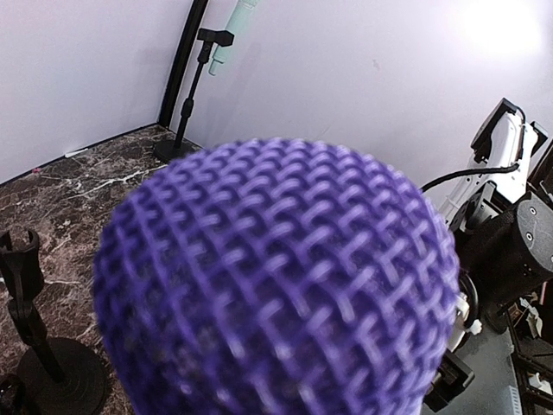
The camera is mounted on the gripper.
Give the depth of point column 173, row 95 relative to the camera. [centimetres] Roughly 82.2 cm.
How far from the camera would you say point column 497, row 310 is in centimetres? Roughly 66.8 cm.
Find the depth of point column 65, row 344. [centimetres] Roughly 26.5 cm.
